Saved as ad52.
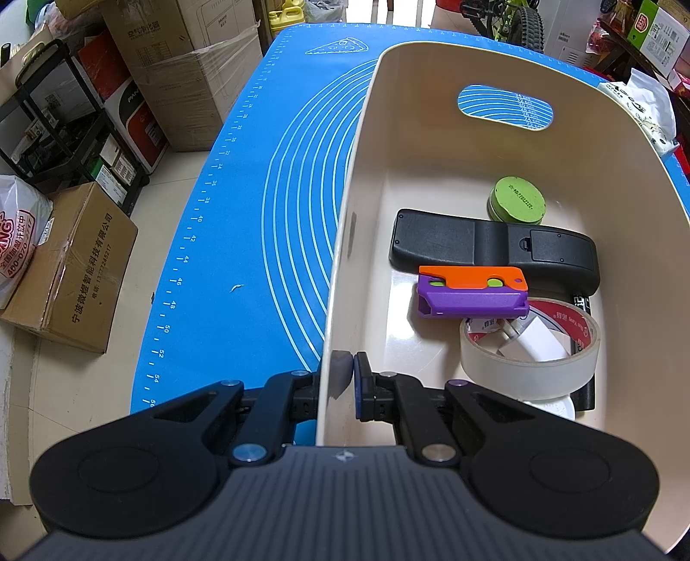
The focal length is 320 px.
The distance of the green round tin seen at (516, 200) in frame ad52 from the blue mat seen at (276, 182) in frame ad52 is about 205 mm.
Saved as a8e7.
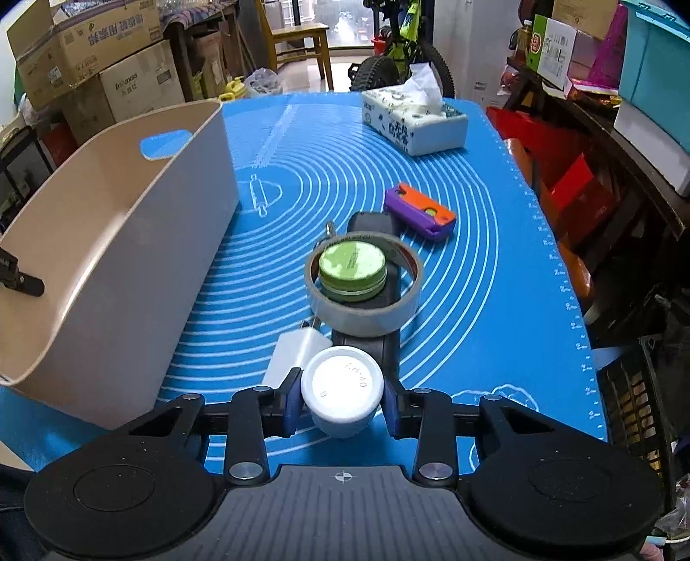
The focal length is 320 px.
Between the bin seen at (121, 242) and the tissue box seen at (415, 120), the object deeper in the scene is the tissue box.
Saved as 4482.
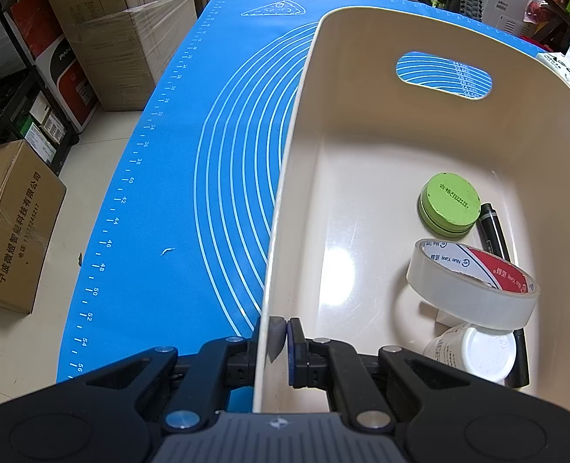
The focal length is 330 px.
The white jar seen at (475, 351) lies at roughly 133 mm from the camera.
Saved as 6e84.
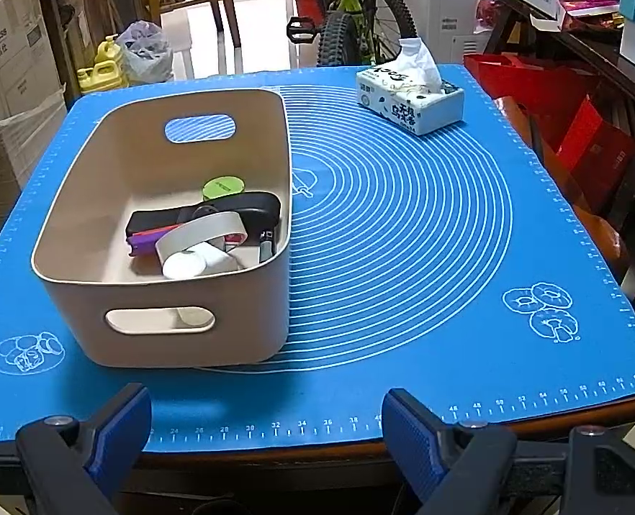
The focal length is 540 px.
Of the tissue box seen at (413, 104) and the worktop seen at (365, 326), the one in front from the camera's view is the worktop.
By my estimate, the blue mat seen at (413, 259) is 533 mm from the camera.
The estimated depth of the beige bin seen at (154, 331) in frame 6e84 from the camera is 414 mm.
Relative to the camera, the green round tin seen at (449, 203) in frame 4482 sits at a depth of 222 mm.
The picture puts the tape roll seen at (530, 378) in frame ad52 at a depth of 131 mm.
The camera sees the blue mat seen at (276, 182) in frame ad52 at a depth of 269 mm.
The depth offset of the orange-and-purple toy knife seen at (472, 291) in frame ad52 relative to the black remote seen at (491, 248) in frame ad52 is -30 mm.
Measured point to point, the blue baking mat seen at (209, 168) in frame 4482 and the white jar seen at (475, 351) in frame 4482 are 228 mm apart.
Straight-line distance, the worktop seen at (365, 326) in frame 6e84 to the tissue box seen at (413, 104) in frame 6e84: 351 mm.
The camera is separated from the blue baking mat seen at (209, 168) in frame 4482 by 258 mm.
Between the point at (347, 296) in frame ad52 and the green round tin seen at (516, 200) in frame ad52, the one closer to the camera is the point at (347, 296) in frame ad52.
